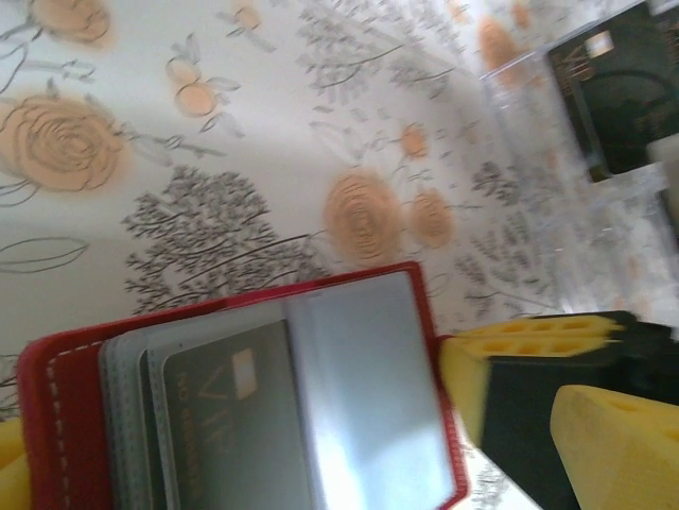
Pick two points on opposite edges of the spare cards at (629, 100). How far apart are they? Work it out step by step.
Physical size ≈ 7.4 cm
Edges: (601, 23), (647, 147)
Apparent size = sqrt((647 - 601)^2 + (147 - 23)^2) = 132 px
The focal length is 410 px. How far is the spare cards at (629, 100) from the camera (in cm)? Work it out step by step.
Distance from the camera = focal length * physical size / apparent size = 410 * 7.4 / 132 = 23.0 cm
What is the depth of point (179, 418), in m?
0.101
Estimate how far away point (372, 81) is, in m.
0.189
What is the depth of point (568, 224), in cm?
28.4
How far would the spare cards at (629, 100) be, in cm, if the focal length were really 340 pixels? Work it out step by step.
Distance from the camera = focal length * physical size / apparent size = 340 * 7.4 / 132 = 19.1 cm
